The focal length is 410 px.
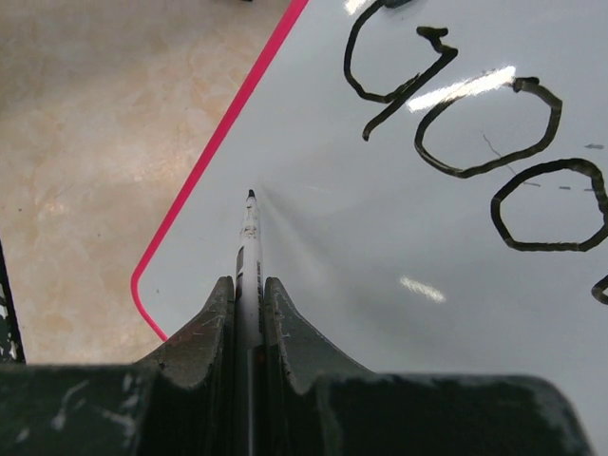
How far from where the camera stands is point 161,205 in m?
0.33

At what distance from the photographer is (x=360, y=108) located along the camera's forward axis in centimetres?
16.7

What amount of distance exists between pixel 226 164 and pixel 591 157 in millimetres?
147

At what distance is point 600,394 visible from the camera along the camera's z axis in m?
0.15

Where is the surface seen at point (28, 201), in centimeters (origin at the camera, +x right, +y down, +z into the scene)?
(-22.7, -2.1, 31.6)

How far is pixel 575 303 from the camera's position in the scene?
0.15m

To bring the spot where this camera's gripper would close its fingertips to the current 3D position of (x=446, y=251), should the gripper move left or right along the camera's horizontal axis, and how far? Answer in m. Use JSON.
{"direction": "right", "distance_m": 0.075}

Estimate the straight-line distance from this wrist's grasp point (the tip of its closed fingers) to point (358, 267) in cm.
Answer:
6.1

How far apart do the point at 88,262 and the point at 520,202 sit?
29.6 cm

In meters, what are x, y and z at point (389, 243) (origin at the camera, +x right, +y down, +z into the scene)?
(0.036, 0.007, 0.182)

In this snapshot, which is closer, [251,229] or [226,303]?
[226,303]

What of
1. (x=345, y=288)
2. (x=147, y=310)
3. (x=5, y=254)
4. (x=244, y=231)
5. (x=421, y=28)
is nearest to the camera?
(x=421, y=28)

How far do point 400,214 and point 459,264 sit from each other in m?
0.03

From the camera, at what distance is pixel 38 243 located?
31.0cm

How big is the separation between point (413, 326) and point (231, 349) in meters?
0.12

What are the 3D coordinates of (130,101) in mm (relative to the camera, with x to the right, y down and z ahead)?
(-150, -110, 342)

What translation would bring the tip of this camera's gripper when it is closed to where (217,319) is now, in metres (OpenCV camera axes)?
(-0.003, 0.001, -0.048)

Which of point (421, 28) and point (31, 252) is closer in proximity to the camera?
point (421, 28)

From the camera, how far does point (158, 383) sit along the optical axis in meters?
0.03

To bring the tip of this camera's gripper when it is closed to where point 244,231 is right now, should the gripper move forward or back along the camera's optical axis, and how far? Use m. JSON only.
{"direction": "forward", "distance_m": 0.020}

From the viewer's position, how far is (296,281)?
0.21 m

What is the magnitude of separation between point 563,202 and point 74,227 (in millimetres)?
321

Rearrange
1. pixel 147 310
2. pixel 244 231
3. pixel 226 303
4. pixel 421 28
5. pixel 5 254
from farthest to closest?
pixel 5 254 > pixel 147 310 > pixel 244 231 > pixel 421 28 > pixel 226 303

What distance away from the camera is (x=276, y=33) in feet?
0.55

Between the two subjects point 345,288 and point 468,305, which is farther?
point 345,288

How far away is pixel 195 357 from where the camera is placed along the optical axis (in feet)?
0.25

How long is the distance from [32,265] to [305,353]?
310 mm
